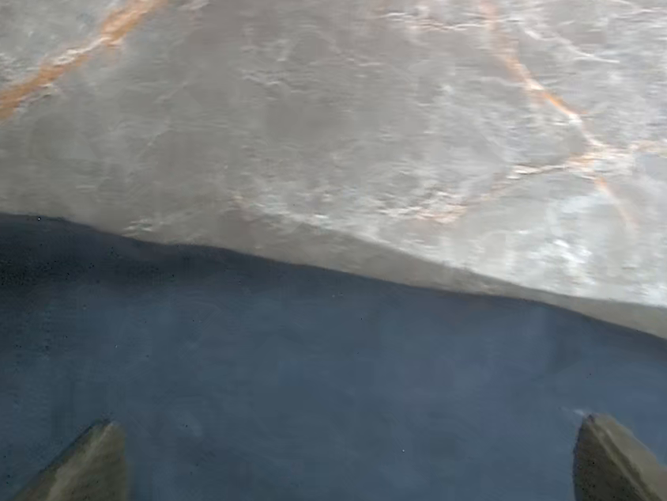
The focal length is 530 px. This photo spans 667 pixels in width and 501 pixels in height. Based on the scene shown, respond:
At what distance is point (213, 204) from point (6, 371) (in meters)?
0.07

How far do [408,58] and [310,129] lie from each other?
0.132ft

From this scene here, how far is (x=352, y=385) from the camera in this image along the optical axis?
0.538 ft

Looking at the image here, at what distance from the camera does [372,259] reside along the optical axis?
6.52 inches

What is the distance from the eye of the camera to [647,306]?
0.599 ft

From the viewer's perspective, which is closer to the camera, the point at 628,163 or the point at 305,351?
the point at 305,351

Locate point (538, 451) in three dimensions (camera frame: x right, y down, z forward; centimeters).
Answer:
(6.4, 5.7, 17.4)

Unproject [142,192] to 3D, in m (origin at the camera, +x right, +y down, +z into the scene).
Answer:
(-0.054, -0.016, 0.154)

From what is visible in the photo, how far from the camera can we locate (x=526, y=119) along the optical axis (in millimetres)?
175

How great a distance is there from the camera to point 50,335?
0.15 metres

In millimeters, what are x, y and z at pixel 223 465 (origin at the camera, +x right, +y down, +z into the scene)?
(-30, 53, 157)

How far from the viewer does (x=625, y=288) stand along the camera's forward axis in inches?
7.14

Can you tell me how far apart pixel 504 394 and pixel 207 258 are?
99 mm

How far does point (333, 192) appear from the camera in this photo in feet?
0.54

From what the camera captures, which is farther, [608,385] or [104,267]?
[608,385]

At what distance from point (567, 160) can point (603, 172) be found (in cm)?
1.4

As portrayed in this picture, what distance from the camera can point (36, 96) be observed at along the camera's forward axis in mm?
149

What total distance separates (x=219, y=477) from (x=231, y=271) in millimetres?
52

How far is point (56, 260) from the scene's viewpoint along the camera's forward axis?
0.15 m

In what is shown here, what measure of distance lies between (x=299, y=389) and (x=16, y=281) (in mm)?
81
